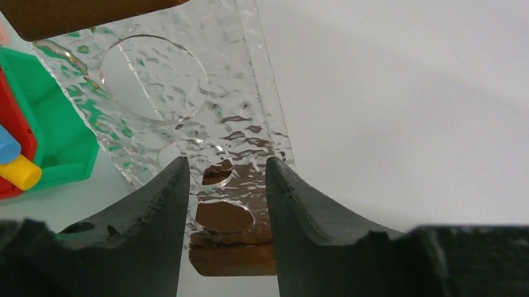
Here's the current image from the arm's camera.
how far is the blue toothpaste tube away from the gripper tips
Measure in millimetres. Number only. 298
